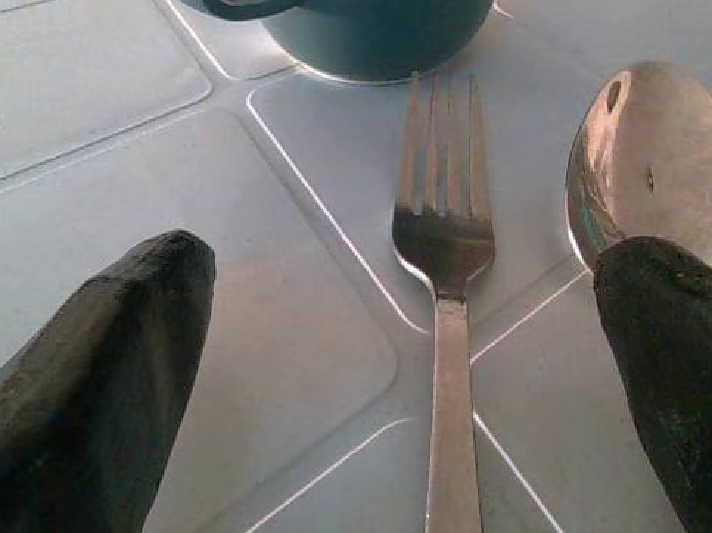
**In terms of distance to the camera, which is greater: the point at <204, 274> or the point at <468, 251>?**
the point at <468, 251>

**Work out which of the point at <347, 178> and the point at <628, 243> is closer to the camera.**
the point at <628, 243>

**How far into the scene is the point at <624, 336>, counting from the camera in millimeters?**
90 mm

